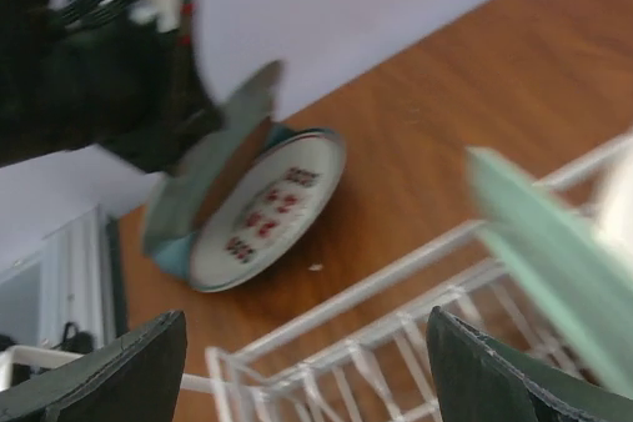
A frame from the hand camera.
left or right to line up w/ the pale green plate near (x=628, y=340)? right
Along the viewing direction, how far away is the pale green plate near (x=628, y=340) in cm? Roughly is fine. 14
